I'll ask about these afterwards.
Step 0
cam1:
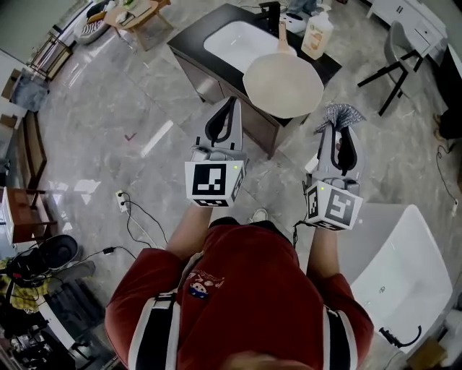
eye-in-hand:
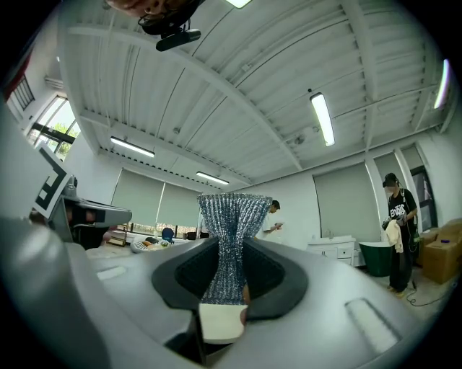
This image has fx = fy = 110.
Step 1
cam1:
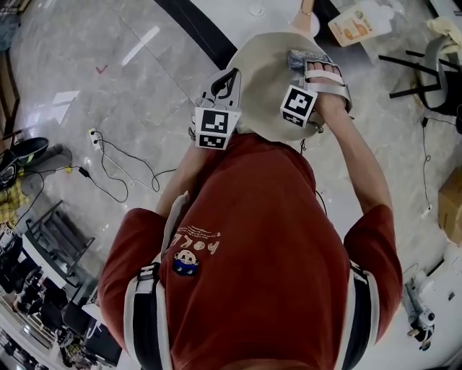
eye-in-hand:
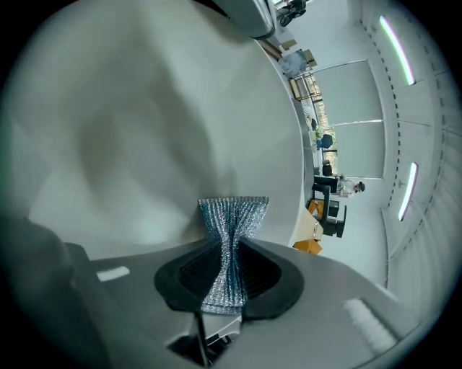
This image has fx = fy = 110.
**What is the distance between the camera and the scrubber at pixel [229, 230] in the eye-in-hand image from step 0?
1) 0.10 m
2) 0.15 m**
1

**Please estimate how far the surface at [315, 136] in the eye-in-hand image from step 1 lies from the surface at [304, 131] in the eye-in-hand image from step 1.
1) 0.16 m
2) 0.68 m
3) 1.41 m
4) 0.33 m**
3

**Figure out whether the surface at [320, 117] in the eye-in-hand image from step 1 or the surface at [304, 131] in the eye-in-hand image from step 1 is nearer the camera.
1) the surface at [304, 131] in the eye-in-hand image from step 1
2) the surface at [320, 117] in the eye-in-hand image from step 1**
1

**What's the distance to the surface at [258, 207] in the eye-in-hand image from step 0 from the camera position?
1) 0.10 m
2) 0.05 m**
1

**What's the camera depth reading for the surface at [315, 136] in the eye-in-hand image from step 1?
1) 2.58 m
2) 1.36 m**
2

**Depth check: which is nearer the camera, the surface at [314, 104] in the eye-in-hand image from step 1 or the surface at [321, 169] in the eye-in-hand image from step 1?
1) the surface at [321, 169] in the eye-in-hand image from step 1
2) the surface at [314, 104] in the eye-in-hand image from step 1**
2

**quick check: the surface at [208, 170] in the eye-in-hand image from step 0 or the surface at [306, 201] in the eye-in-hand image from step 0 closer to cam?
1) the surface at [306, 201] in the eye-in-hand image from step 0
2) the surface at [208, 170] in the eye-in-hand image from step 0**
1

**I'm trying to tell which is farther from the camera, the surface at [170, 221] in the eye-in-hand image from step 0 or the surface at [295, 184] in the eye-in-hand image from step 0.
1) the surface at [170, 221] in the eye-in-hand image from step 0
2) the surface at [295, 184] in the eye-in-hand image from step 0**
1

